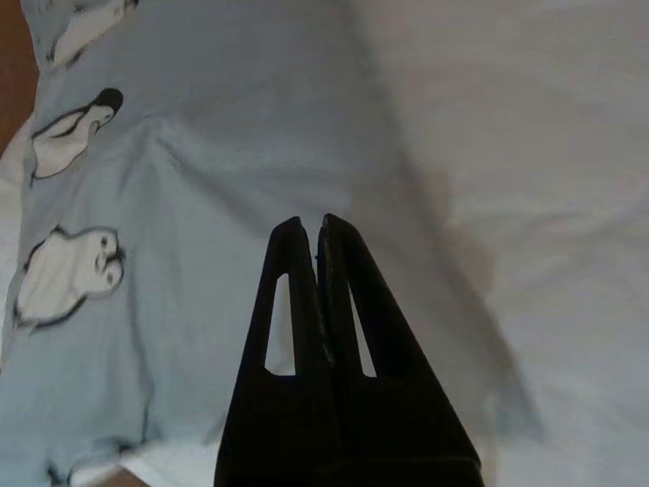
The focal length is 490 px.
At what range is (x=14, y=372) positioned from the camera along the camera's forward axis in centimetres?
29.5

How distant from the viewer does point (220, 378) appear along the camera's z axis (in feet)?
0.935

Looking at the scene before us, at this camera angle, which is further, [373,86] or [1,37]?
[1,37]

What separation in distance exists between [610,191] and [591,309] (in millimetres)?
112

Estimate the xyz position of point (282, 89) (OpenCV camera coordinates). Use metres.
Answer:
(-0.027, -0.098, 0.310)

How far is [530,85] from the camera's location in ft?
1.608

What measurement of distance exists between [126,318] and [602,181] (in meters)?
0.393

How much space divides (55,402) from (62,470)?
5.5 centimetres

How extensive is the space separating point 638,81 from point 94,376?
1.724ft

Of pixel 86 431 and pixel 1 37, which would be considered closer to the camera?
pixel 86 431

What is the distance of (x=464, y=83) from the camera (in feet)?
1.643

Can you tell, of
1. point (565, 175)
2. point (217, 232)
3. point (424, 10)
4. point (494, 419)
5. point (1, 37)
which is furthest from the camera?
point (1, 37)

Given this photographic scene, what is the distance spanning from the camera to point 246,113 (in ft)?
0.969

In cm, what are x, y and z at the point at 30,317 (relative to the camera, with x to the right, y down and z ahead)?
(-18.9, 4.8, 29.4)

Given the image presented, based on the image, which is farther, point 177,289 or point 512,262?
point 512,262

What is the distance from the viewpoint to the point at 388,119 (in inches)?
19.29

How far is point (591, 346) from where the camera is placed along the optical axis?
360 mm

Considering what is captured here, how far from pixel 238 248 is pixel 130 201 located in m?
0.075

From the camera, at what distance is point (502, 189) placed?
1.431 ft

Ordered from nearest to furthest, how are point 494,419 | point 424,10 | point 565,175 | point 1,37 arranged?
point 494,419
point 565,175
point 424,10
point 1,37

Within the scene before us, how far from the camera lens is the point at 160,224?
279 mm

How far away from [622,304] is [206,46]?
13.81 inches

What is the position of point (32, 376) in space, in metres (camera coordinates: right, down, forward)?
(-0.187, 0.086, 0.293)
